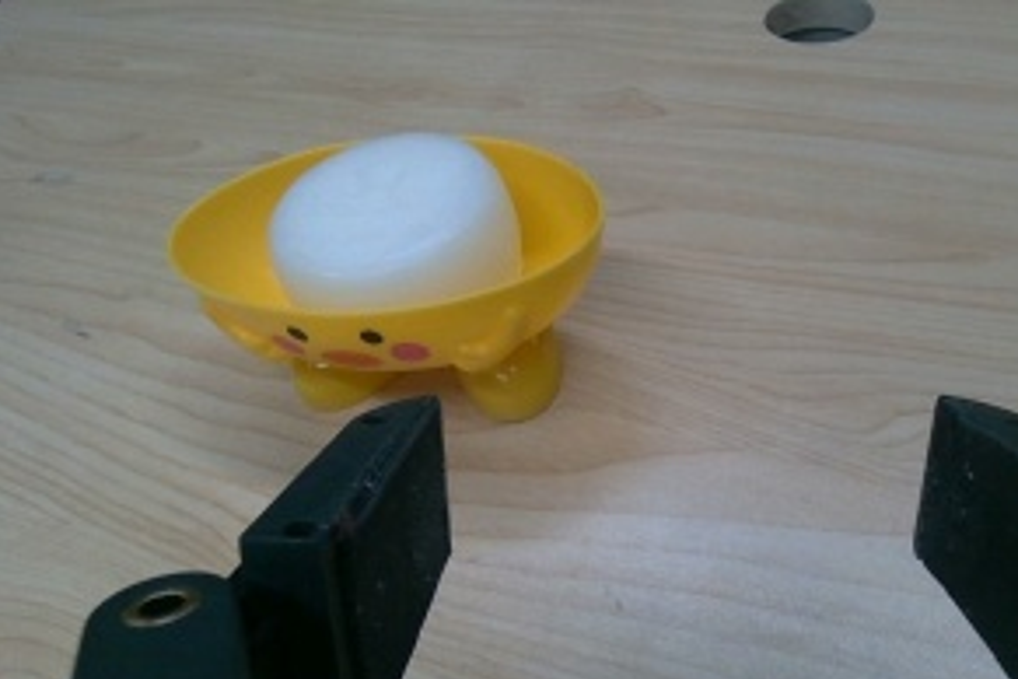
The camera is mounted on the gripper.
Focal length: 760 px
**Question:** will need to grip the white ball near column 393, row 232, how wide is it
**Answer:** 6.1cm

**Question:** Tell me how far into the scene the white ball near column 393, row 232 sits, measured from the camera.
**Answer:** 19.1cm

